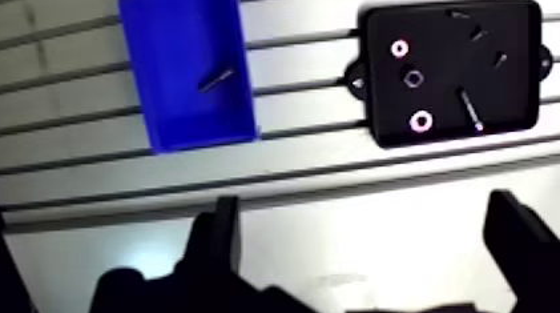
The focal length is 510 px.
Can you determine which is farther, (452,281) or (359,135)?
(452,281)

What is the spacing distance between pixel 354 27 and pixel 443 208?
0.792 feet

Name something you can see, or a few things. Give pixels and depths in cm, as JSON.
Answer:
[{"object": "black tray", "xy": [511, 111], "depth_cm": 54.4}, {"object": "table", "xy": [313, 177], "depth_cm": 57.6}, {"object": "darker nut", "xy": [413, 79], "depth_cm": 52.1}, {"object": "blue bin", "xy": [174, 43], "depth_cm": 50.1}]

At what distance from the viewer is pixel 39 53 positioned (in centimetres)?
50.1

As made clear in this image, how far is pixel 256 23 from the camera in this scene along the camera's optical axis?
0.50 m

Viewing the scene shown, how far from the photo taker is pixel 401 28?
0.50 metres

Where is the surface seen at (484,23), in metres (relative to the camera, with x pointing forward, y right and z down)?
(0.501, 0.219, -0.141)

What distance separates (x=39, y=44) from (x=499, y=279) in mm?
645

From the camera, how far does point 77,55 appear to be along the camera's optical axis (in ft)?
1.66

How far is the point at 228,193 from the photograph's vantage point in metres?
0.58

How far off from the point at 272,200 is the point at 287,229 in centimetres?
3.9

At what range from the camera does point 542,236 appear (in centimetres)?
13.5

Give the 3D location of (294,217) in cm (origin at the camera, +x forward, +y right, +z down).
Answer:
(57.9, 1.7, 7.0)

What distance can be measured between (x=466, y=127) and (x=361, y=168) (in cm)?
12.9

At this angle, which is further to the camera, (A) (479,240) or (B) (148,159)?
(A) (479,240)

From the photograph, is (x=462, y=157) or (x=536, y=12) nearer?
(x=536, y=12)

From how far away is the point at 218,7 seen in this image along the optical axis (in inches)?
19.21

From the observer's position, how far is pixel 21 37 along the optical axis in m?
0.50
